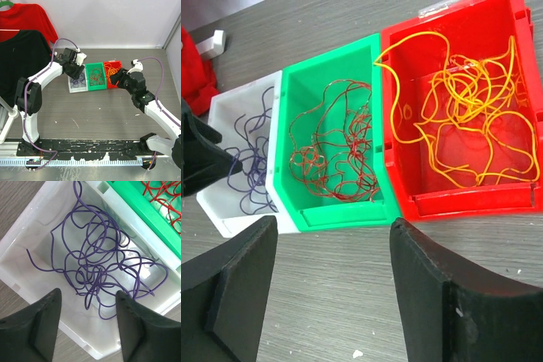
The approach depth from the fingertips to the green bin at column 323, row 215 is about 110 mm.
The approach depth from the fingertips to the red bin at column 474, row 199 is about 76 mm.
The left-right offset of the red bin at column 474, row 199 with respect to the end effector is 113 mm to the right.
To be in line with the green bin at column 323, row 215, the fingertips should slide 11 mm to the left.
